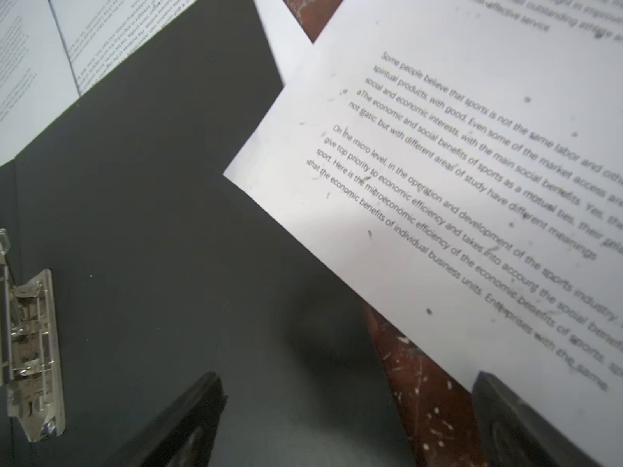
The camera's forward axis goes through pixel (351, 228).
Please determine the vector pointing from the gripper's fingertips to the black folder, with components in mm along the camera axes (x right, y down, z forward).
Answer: (-83, -22, 48)
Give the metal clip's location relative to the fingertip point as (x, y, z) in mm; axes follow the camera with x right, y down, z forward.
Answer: (-199, 52, 77)
